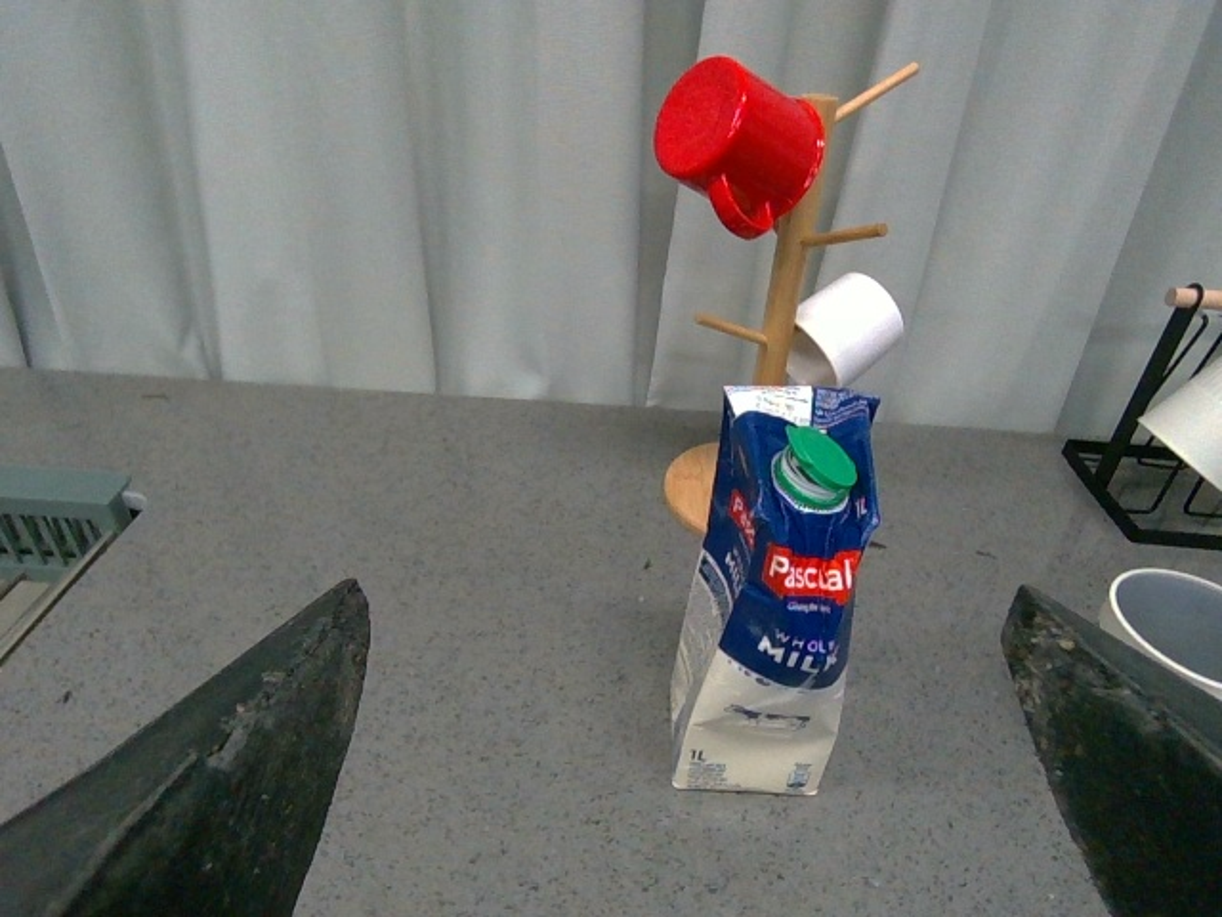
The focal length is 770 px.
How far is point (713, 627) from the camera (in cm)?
37.1
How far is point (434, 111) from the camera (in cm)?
59.8
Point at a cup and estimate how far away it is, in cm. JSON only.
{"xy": [739, 142], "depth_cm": 39.3}
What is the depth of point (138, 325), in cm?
69.4
